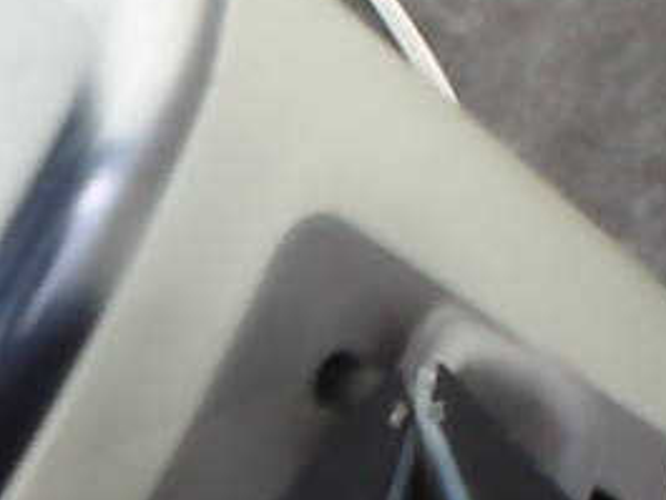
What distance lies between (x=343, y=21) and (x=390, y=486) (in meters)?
0.072

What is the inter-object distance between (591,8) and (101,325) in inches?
9.43

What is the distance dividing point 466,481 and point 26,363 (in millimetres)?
46

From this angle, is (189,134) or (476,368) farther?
(476,368)

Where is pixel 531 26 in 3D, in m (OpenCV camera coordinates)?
(0.060, -0.068, 0.337)

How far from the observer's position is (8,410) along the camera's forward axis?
0.118 metres

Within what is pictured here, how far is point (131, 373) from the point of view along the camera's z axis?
0.124 metres

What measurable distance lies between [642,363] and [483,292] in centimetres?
5.2

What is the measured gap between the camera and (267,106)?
0.433 ft

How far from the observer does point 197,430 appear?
5.12 inches

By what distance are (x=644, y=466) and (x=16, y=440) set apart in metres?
0.117

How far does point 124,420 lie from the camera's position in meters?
0.124

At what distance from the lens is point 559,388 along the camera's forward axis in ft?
0.571

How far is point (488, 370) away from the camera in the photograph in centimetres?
15.8

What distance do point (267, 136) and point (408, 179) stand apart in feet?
0.086

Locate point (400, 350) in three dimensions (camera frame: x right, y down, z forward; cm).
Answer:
(0.9, 1.3, 14.5)

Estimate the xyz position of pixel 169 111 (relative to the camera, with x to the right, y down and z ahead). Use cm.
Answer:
(-1.7, -1.5, 12.2)

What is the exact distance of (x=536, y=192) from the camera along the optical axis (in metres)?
0.183

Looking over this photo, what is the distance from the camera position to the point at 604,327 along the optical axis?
0.189m
